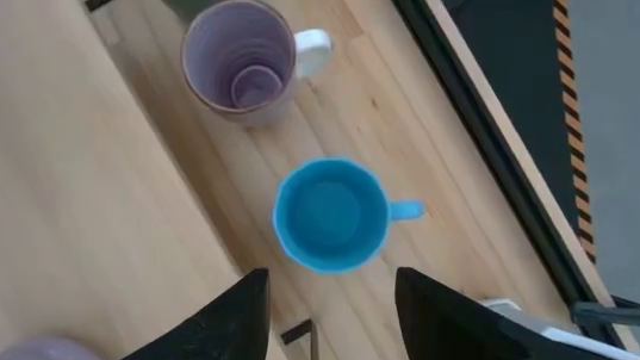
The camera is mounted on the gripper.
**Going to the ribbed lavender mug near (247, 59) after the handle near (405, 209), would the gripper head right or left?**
Left

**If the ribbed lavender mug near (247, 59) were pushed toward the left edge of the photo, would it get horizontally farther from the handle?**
Yes

